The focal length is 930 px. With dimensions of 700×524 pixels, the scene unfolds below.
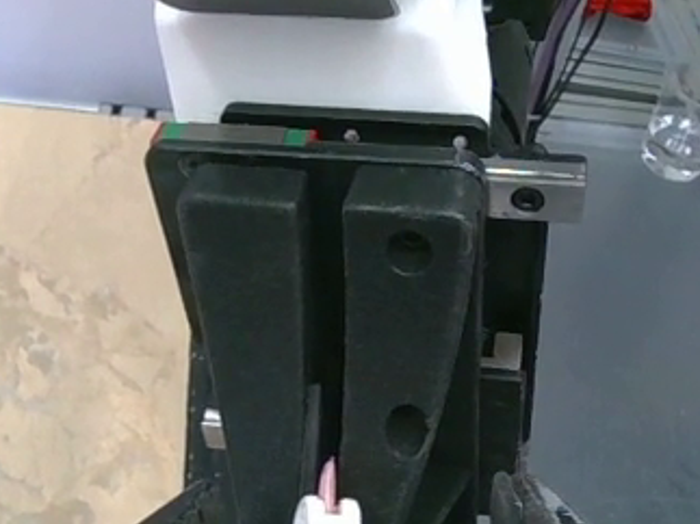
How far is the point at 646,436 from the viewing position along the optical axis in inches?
25.87

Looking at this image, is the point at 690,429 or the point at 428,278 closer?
the point at 428,278

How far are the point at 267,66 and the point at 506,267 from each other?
0.198ft

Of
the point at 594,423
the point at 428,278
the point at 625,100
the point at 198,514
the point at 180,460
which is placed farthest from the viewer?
the point at 625,100

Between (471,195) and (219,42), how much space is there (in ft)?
0.17

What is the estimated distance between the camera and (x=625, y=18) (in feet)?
3.67

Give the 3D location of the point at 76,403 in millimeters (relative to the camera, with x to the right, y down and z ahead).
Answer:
(-174, 92, 607)

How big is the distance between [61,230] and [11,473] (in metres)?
0.21

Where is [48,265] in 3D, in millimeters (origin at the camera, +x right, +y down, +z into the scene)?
(-215, 4, 689)

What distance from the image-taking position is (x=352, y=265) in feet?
0.51

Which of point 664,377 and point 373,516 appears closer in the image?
point 373,516

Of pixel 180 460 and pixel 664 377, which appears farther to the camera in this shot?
pixel 664 377

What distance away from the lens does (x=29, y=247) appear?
698 mm

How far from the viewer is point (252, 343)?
0.17 meters

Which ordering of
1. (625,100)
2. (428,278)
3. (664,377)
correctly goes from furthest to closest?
(625,100) → (664,377) → (428,278)

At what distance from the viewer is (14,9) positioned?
813 mm

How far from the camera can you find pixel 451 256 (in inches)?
5.98

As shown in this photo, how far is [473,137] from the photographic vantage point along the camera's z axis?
0.17m

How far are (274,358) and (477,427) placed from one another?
5.4 centimetres

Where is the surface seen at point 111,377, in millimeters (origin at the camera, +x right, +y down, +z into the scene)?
(-157, 78, 625)

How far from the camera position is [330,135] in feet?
0.56

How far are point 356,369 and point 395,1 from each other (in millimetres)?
61

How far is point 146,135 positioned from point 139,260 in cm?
15.3
